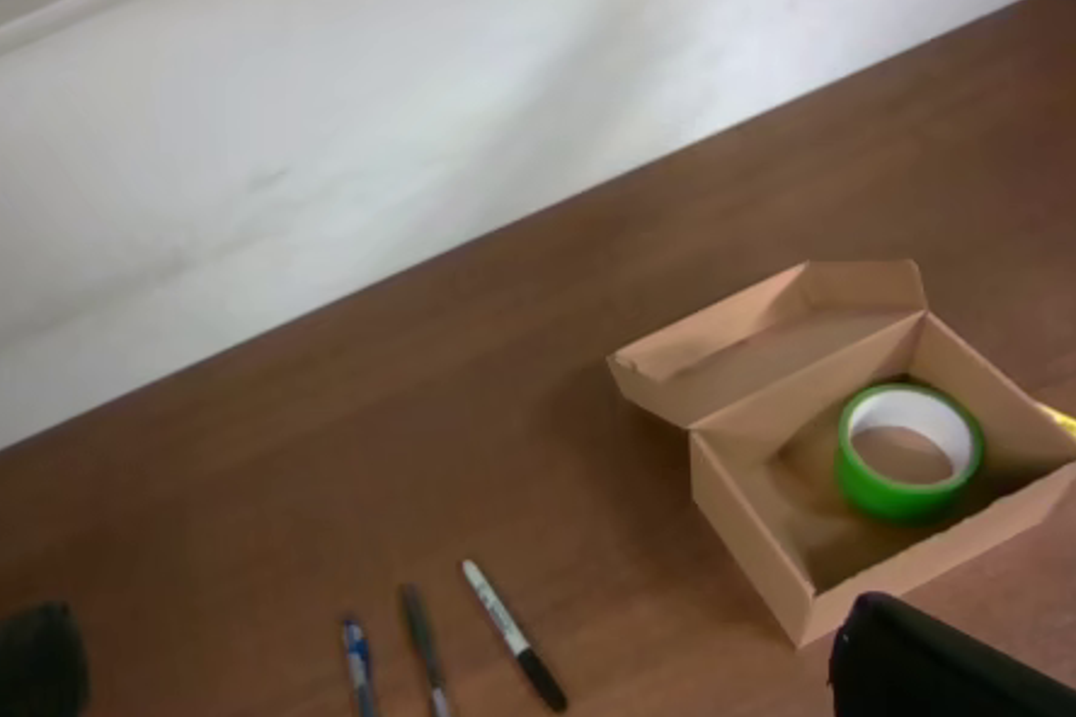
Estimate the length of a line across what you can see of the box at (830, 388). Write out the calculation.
Actual span ~ 26.3 cm
Edges: (761, 284), (951, 569)
Span in pixels = sqrt((951 - 761)**2 + (569 - 284)**2) = 343 px
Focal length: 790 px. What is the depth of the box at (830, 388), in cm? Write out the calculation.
Depth = focal length * actual span / span in pixels = 790 * 26.3 / 343 = 60.6 cm
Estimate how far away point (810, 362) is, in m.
0.551
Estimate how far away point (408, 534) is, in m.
0.658
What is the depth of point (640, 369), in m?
0.662
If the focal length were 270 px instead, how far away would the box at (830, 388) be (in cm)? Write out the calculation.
Depth = focal length * actual span / span in pixels = 270 * 26.3 / 343 = 20.7 cm
